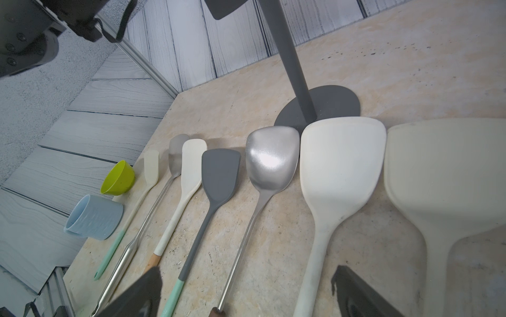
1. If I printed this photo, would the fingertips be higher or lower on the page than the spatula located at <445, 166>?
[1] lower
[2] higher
[1] lower
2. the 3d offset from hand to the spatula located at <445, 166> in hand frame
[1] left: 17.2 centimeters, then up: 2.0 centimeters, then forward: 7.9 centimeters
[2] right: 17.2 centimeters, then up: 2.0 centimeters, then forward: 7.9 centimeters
[2] right: 17.2 centimeters, then up: 2.0 centimeters, then forward: 7.9 centimeters
